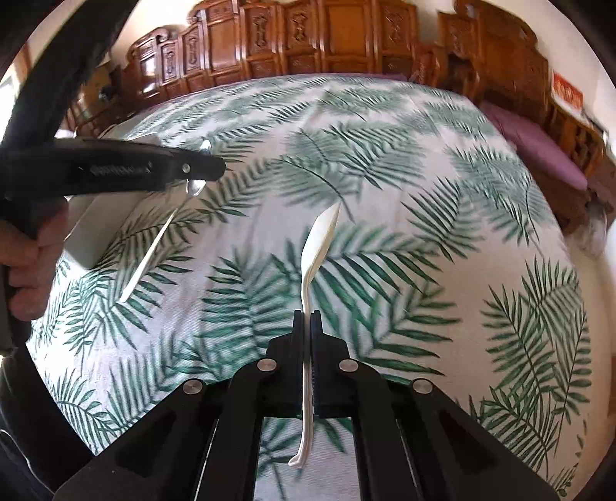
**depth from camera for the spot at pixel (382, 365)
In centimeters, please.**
The spot at pixel (382, 365) is at a depth of 12.4 cm.

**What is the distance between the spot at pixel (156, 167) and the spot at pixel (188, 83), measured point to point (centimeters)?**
Taking depth into account, the spot at pixel (156, 167) and the spot at pixel (188, 83) are 165.3 cm apart.

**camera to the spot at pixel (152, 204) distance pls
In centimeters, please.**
The spot at pixel (152, 204) sits 23.9 cm from the camera.

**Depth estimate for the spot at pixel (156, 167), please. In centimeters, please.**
From the lens, the spot at pixel (156, 167) is about 7.9 cm away.

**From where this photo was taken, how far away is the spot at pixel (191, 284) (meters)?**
The spot at pixel (191, 284) is at a depth of 0.170 m.

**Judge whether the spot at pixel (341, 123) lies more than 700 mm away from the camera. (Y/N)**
N

